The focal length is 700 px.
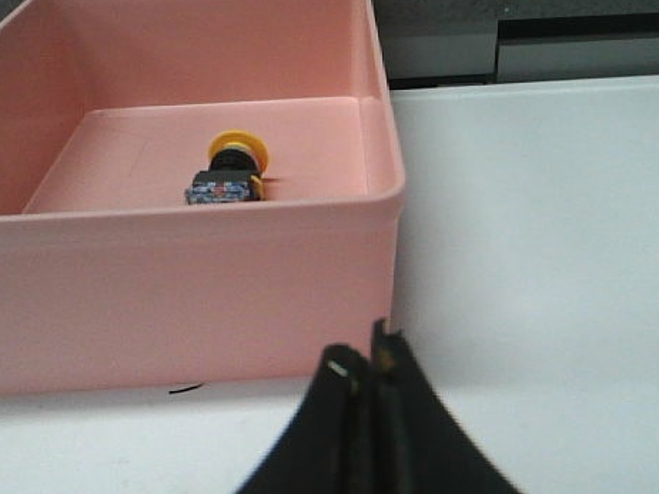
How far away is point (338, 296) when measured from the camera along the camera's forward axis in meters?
0.295

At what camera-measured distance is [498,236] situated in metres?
0.410

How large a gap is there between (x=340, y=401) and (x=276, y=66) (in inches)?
19.30

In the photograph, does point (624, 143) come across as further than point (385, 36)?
No

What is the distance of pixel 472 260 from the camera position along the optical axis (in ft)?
1.290

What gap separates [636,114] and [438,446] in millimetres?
504

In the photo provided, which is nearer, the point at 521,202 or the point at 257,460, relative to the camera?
the point at 257,460

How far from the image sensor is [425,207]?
1.442 ft

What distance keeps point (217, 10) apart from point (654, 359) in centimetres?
38.5

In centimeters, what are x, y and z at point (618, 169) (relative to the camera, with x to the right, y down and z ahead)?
(19.2, -5.2, 46.1)

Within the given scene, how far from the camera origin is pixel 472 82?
0.595 m

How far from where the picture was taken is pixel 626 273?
0.378 meters

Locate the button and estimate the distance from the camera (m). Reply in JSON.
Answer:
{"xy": [228, 167], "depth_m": 0.431}

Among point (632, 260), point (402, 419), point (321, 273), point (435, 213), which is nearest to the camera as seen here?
point (402, 419)

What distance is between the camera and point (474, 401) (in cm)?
31.4

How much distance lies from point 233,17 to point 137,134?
0.376 feet

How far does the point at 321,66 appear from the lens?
55.3 centimetres

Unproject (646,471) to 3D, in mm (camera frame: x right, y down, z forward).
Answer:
(125, 88, 281)
